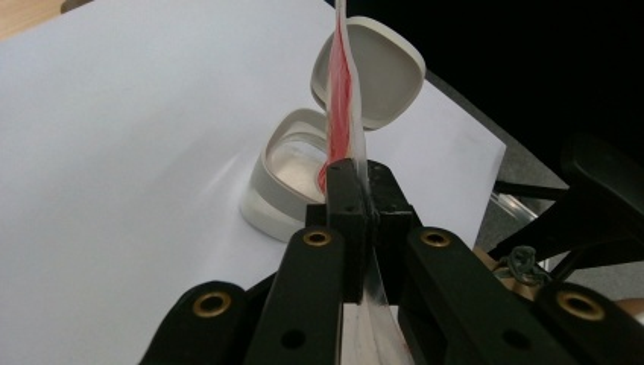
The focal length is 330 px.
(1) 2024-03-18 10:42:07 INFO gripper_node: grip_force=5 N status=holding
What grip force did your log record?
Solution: The log recorded a grip force of 5 N.
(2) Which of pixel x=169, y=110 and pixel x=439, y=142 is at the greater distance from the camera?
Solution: pixel x=439, y=142
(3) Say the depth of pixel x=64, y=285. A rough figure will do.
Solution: about 241 mm
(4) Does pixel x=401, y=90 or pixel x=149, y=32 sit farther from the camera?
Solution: pixel x=149, y=32
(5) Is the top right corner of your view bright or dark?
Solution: The top right corner is very dark, almost black.
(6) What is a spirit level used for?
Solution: A spirit level is used to check whether a surface is perfectly horizontal or vertical.
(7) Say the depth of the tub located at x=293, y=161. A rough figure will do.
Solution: about 292 mm
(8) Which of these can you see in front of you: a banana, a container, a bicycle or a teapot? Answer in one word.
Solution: Container.
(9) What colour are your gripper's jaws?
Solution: My gripper's jaws are black.
